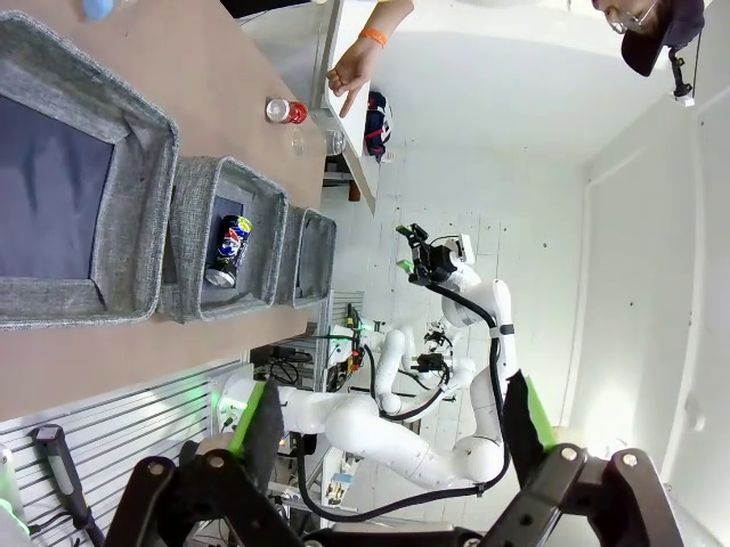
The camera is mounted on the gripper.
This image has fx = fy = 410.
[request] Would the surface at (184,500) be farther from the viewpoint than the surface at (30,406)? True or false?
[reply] false
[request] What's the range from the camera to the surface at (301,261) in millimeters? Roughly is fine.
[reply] roughly 1102 mm
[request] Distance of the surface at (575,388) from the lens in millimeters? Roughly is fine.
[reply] roughly 3230 mm
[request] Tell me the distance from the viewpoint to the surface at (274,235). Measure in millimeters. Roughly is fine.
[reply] roughly 758 mm
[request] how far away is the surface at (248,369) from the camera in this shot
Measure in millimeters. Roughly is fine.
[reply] roughly 1110 mm
